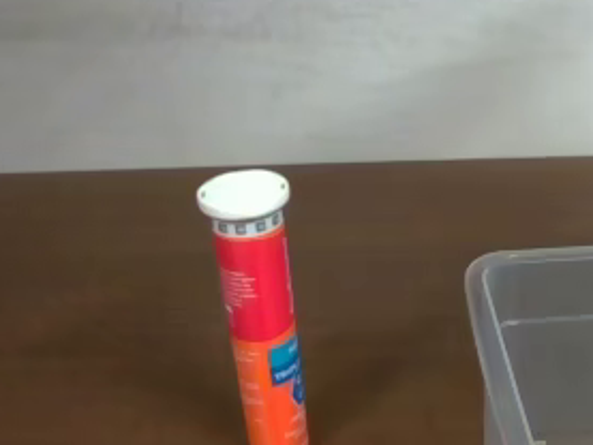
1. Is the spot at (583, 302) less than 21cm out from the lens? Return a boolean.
False
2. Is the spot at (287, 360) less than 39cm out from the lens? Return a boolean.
True
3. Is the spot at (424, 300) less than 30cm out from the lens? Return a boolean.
False
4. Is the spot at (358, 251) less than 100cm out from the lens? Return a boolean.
True
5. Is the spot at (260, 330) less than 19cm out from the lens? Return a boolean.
False
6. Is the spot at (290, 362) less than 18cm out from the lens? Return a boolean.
False
